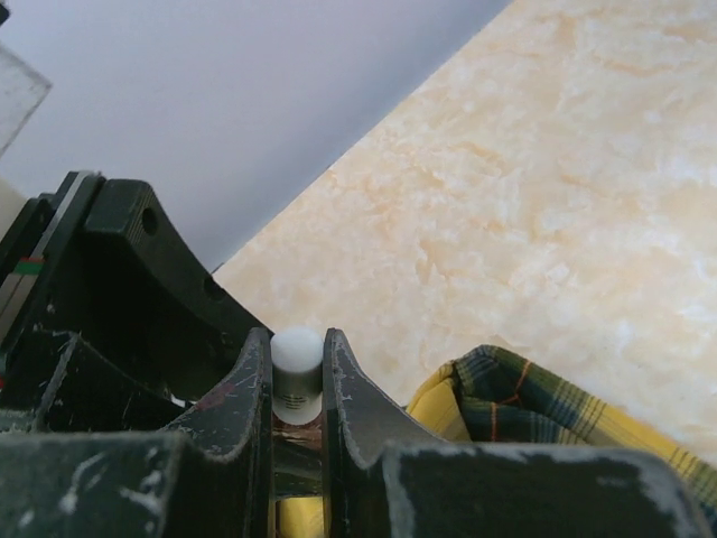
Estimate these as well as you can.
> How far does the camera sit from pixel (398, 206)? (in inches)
Around 19.9 in.
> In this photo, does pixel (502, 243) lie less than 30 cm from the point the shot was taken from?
No
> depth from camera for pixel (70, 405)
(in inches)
3.6 in.
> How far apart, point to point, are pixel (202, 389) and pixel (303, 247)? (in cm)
approx 37.8 cm
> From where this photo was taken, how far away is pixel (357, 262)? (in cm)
The depth is 49.1 cm.
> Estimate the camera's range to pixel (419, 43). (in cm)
About 63.5 cm from the camera.
